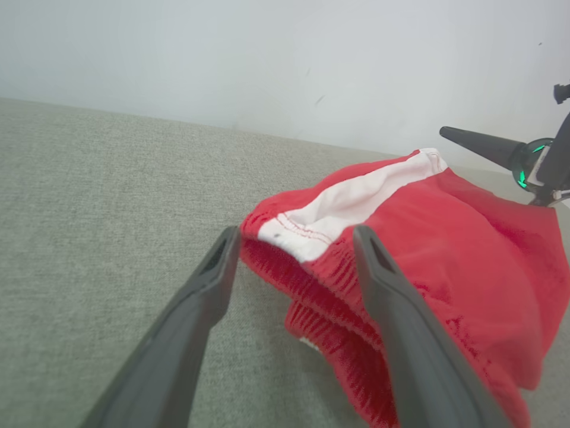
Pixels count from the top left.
1. The spot at pixel <158, 173> vs the spot at pixel <417, 62>: is the first one nearer the camera? Answer in JSON.
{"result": true}
2. Figure out whether the spot at pixel <408, 97> or the spot at pixel <15, 300> is nearer the camera. Answer in JSON.
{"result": "spot at pixel <15, 300>"}
3. Give the depth of the spot at pixel <153, 194> relative to the camera. Measure in centimetres. Answer in JSON.
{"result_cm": 18.0}
